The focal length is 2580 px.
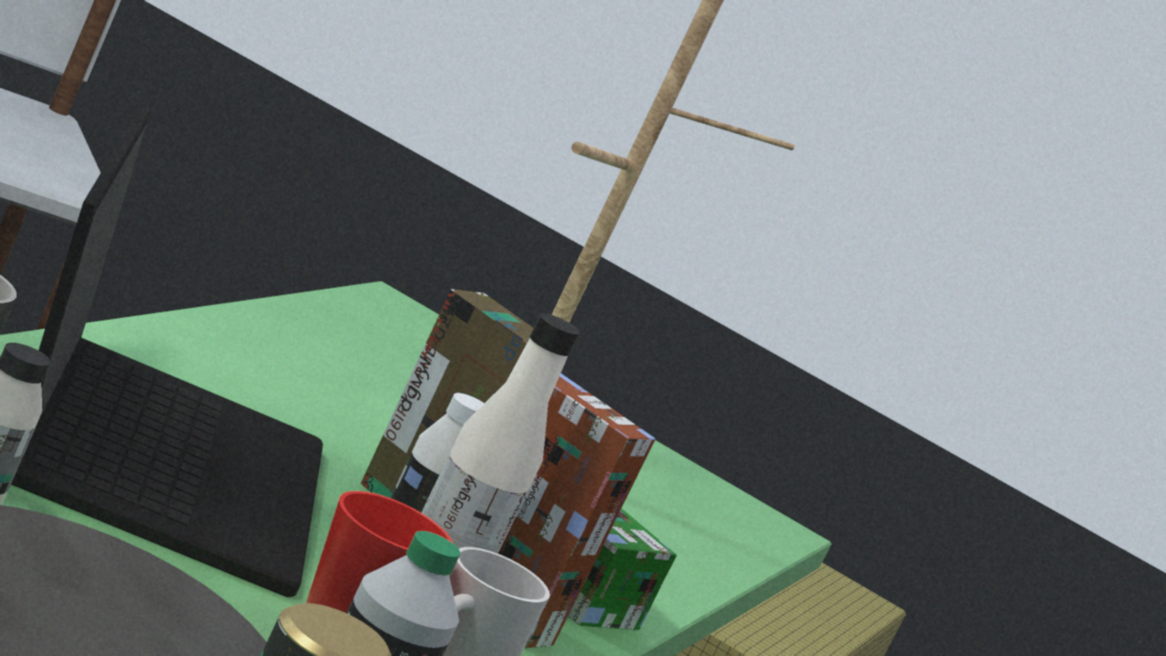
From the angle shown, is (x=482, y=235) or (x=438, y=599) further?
(x=482, y=235)

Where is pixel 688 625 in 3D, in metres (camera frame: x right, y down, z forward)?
(0.083, 0.235, 2.038)

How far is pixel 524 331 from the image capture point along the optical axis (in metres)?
1.939

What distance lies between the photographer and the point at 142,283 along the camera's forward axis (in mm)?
4582

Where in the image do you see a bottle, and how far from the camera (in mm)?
[412,599], 1540 mm

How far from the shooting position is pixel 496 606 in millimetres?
1666

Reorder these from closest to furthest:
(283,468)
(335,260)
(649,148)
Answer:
1. (283,468)
2. (649,148)
3. (335,260)

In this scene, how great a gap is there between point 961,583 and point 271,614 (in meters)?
3.604

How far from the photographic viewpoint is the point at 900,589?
193.76 inches

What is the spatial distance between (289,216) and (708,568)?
132.98 inches

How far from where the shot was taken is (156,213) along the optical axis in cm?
503.3

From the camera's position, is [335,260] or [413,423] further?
[335,260]

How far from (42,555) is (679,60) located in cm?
78.5

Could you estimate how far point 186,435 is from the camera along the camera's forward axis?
188.9 cm

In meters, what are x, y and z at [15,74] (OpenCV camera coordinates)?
(-1.219, -0.544, 5.538)

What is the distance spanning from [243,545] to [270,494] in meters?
0.114

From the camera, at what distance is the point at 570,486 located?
71.65 inches

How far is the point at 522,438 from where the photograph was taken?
69.14 inches
